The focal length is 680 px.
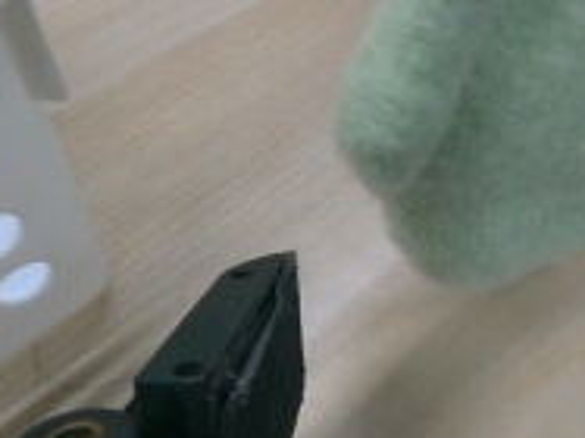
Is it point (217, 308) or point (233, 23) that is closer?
point (217, 308)

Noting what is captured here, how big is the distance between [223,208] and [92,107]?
4.1cm

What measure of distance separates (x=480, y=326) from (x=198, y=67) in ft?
0.314

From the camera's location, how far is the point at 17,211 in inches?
4.29

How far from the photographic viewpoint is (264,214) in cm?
15.7

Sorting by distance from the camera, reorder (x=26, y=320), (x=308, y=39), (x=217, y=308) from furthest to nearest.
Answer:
(x=308, y=39) → (x=26, y=320) → (x=217, y=308)

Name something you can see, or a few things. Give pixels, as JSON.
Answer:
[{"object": "cloth", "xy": [558, 64]}]

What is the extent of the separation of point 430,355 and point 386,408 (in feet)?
0.048

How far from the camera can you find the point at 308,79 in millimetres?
178

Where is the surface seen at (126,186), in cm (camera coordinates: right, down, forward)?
(-3.5, -0.7, 16.1)

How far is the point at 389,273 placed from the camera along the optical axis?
0.149 metres

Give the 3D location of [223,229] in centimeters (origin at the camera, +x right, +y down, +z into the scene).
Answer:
(-1.4, 0.3, 15.5)

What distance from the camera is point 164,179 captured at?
0.531ft

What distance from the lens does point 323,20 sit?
0.625 ft

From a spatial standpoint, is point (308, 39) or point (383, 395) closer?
point (383, 395)

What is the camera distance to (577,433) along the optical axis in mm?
128

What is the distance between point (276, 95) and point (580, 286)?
0.088 m

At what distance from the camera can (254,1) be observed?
19.4cm
